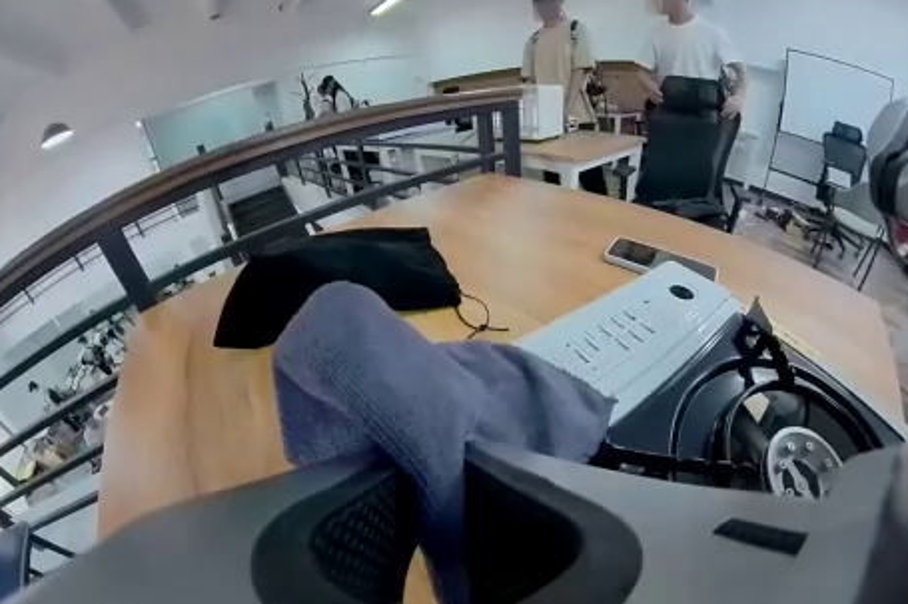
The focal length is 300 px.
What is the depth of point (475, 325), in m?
0.338
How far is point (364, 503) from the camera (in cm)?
7.0
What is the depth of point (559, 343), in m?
0.190
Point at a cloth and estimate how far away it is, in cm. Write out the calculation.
Pixel: (394, 262)
Opposite edges: (226, 304), (441, 259)
Span in the image = √((441 − 226)² + (304 − 259)²) = 220 px
True span ≈ 28.3 cm
Distance from the camera = focal length × true span ÷ span in the image = 300 × 28.3 ÷ 220 = 38.6 cm
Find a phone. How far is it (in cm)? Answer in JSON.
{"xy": [629, 254], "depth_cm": 39.6}
